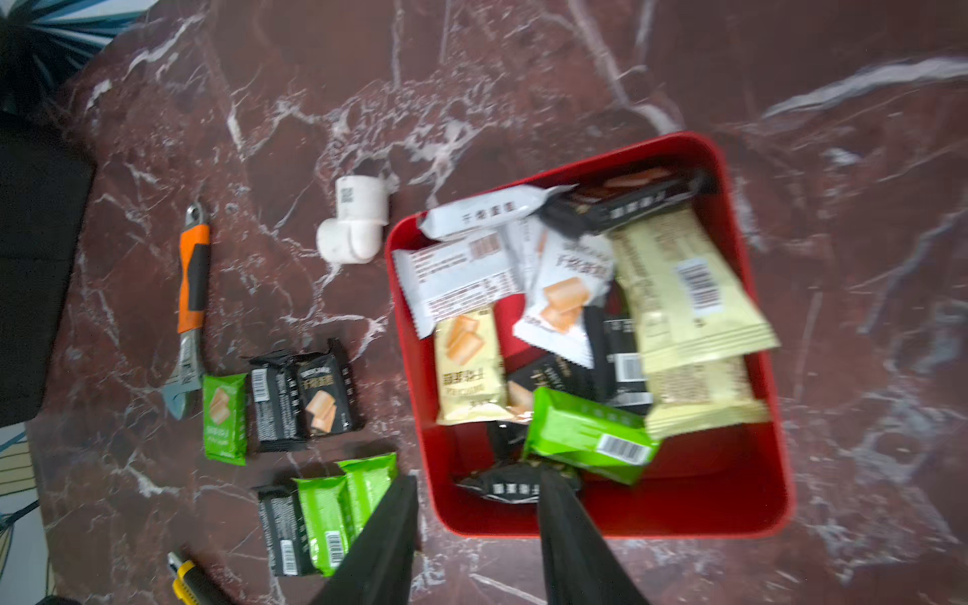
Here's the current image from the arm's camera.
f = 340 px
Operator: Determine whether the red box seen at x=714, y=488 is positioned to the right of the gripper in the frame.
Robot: Yes
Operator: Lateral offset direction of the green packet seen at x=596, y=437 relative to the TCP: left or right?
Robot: Right
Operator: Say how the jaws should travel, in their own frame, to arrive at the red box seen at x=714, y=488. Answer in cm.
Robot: 13.8 cm right / 9.4 cm down / 6.9 cm forward
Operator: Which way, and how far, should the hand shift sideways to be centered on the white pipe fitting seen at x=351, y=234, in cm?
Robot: 9.3 cm left
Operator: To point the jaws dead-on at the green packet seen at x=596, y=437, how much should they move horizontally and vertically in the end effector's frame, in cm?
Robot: 7.0 cm right / 7.0 cm down
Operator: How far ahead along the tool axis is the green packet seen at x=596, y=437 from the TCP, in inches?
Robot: Around 3.2 in
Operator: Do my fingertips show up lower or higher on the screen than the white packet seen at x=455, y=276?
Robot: Lower
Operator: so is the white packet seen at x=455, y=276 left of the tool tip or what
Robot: Yes
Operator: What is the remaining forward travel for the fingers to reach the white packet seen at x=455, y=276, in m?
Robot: Around 0.145 m
